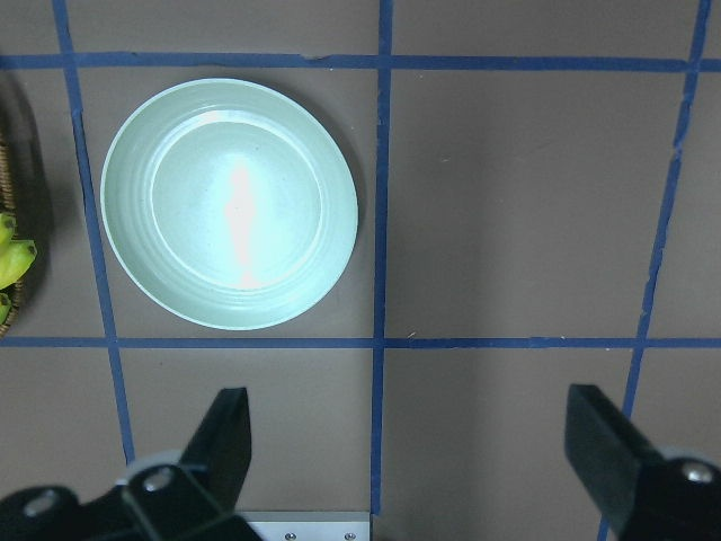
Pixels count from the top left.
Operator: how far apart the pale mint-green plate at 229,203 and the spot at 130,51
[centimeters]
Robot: 13.3 cm
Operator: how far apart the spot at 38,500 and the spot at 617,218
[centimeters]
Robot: 44.9 cm
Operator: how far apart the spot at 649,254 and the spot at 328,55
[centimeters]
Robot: 31.5 cm
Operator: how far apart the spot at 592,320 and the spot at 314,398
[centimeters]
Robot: 26.3 cm
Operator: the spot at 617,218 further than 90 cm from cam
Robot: No
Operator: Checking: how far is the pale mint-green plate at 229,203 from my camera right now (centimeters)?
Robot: 42.6 cm
